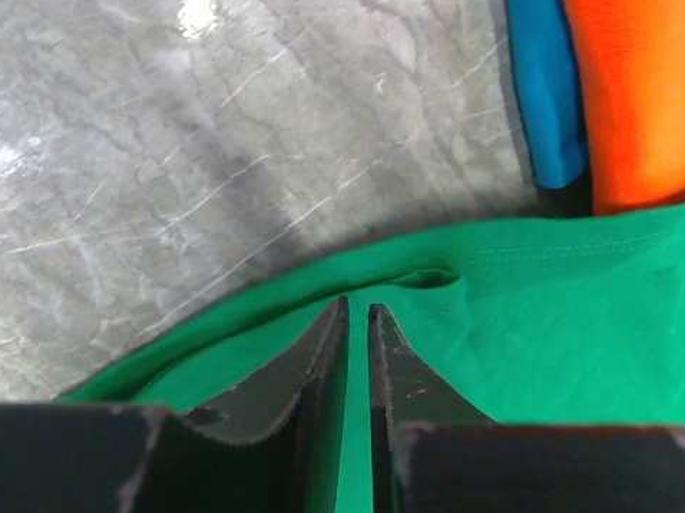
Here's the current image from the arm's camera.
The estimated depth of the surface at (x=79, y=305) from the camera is 0.16 m.
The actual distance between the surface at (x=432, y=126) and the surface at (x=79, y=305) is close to 0.12 m.
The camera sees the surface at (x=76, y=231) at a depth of 0.15 m.
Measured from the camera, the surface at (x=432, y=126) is 0.18 m away.
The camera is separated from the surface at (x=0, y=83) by 0.14 m.
